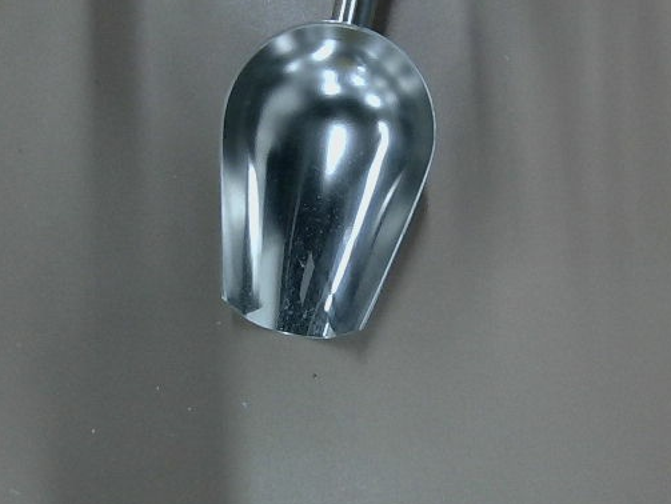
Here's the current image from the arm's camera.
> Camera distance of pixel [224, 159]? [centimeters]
28.5
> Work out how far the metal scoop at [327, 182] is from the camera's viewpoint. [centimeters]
29.0
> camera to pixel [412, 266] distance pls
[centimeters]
31.8
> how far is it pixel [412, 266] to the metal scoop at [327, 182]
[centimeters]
6.5
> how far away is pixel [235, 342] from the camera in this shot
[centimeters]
31.4
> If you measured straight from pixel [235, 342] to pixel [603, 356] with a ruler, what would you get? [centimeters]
19.1
